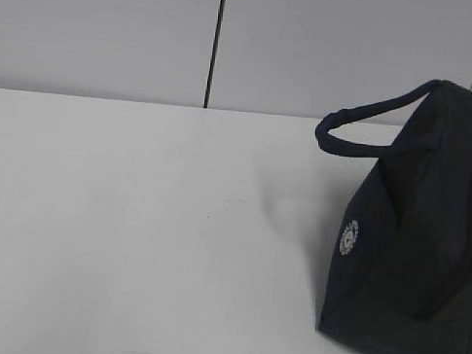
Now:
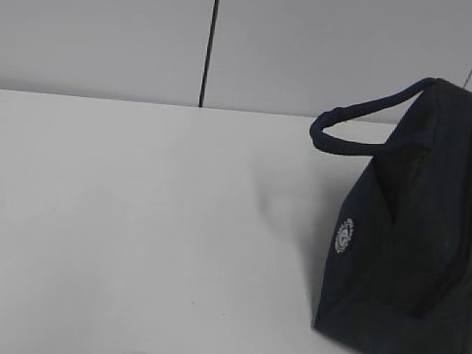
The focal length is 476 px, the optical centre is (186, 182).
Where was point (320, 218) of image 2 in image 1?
[325, 219]
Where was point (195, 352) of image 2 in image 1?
[198, 353]
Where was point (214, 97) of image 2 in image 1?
[219, 98]
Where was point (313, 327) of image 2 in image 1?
[317, 329]
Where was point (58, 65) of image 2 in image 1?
[64, 65]
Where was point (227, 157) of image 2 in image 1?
[231, 157]
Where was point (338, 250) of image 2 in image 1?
[342, 252]
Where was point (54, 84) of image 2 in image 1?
[60, 84]
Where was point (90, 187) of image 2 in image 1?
[95, 186]
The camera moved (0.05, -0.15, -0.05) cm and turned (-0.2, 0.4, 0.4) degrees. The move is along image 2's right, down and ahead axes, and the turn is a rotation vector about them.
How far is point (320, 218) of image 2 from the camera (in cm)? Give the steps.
Same point in image 1: (325, 219)
Lens distortion: small
With the camera's turn undone = (325, 219) rotated by (0.2, -0.4, -0.4) degrees = (322, 216)
Shift in x = 322 - 320 = 2 px, too small to triangulate
Estimated depth ~ 51.1 cm
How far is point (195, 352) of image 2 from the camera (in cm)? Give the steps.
Same point in image 1: (198, 353)
Lens distortion: small
With the camera's turn undone = (198, 353) rotated by (0.2, -0.4, -0.4) degrees = (196, 351)
Shift in x = 196 - 195 = 1 px, too small to triangulate
Estimated depth ~ 38.3 cm
